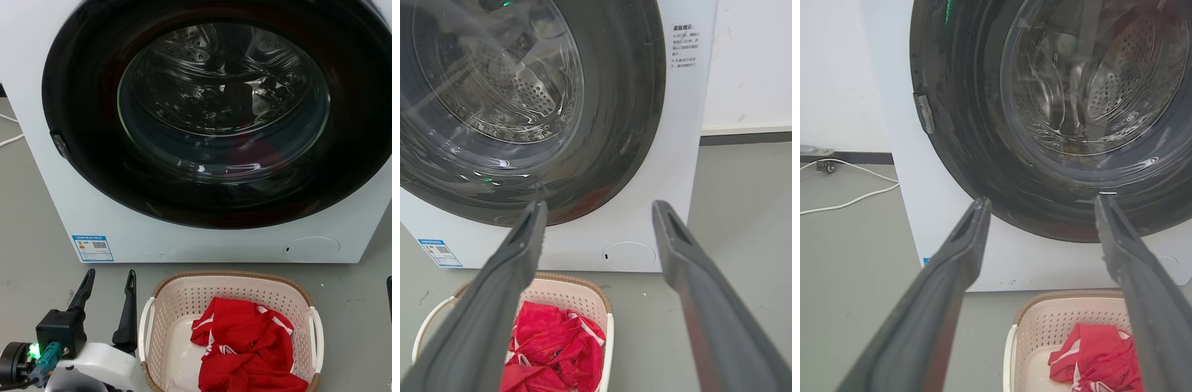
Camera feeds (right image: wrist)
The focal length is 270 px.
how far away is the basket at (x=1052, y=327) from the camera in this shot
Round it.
0.50 m.
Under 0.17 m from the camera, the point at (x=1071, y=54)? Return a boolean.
False
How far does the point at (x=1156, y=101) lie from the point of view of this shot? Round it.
0.38 m.
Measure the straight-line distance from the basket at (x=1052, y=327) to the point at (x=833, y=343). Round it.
0.44 m.
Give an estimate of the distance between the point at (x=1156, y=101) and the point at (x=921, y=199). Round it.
0.41 m.
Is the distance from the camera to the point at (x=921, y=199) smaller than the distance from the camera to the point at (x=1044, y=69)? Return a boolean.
False
